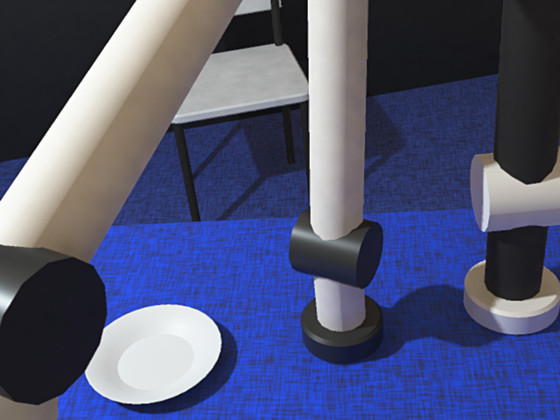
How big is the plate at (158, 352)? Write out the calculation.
Physical size ≈ 16.3 cm
Edges: (87, 376), (219, 332)
Size in pixels = √((219 - 87)² + (376 - 332)²) = 139 px
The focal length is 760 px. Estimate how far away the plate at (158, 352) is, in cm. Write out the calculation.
Depth = focal length · physical size / size in pixels = 760 · 16.3 / 139 = 89.1 cm
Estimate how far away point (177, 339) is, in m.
0.946
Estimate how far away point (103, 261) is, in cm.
110.3
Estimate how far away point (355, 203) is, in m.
0.801
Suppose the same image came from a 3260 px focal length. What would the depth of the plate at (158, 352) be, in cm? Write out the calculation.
Depth = focal length · physical size / size in pixels = 3260 · 16.3 / 139 = 382.3 cm
